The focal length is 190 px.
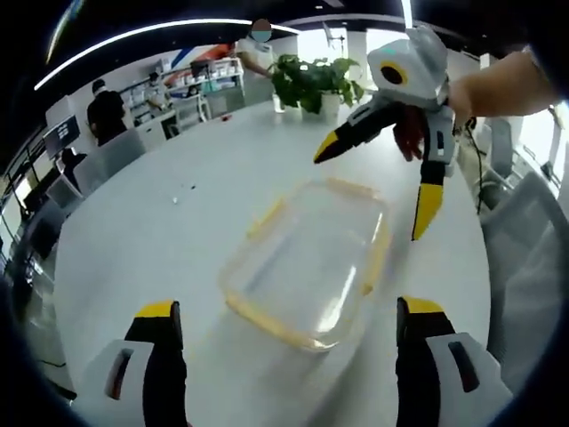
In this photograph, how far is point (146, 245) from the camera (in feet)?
0.844

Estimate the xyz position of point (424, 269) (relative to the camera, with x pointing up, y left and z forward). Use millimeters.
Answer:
(-72, -177, 194)

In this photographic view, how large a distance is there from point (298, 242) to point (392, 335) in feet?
0.547

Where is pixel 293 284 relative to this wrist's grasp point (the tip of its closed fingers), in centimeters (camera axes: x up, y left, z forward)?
(-2.9, -0.7, 8.0)

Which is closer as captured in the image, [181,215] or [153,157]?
[181,215]

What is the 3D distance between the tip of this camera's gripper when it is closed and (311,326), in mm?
79

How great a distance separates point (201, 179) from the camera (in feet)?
1.313

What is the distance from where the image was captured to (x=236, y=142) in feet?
1.829

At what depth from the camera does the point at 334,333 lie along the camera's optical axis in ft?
0.516

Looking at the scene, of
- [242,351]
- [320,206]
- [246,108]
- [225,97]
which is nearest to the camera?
[242,351]

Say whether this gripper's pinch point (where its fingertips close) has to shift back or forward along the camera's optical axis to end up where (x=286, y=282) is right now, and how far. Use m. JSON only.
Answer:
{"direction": "forward", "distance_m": 0.082}

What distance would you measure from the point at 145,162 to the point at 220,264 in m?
0.670

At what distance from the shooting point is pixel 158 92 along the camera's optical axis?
2667mm

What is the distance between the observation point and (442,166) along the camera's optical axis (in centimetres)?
12.0

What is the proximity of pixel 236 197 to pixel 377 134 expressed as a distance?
25.4 cm

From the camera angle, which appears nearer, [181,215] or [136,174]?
[181,215]

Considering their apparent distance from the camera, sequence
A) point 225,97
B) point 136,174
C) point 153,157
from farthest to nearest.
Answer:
point 225,97 > point 153,157 > point 136,174

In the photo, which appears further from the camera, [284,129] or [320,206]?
[284,129]

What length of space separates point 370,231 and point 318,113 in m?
0.563

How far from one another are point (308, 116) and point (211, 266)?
70.3 cm

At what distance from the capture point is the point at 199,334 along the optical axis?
0.158 metres

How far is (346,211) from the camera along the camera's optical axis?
0.286 meters

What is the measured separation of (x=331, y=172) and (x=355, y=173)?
5.1 cm

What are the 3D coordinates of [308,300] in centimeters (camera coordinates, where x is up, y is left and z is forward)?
(-9.2, -2.0, 18.8)

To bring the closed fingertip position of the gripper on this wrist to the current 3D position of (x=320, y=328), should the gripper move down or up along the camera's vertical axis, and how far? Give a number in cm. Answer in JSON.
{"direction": "down", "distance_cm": 6.4}

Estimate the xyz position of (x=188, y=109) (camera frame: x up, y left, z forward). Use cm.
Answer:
(150.2, 146.2, 213.3)

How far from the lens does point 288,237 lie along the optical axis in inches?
10.08
